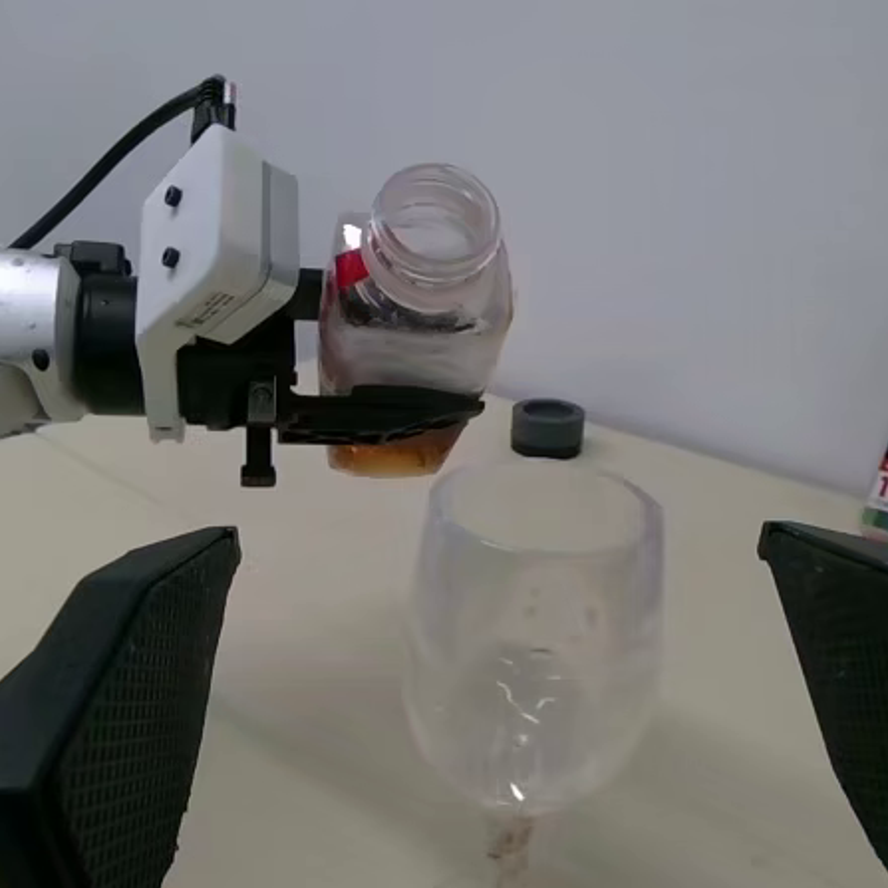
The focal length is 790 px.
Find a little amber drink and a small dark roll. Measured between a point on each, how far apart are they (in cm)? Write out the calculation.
Little amber drink: pixel (388, 453), depth ≈ 28.0 cm
Small dark roll: pixel (549, 426), depth ≈ 65.0 cm
Gap across the image ≈ 12.1 cm
Depth gap = 65.0 - 28.0 = 37.0 cm
Total distance = sqrt(gap across the image^2 + depth gap^2) = sqrt(12.1^2 + 37.0^2) = 38.9 cm
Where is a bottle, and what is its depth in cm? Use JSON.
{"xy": [404, 296], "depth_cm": 22.6}
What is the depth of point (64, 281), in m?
0.25
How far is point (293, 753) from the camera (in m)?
0.35
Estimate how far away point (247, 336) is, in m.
0.24
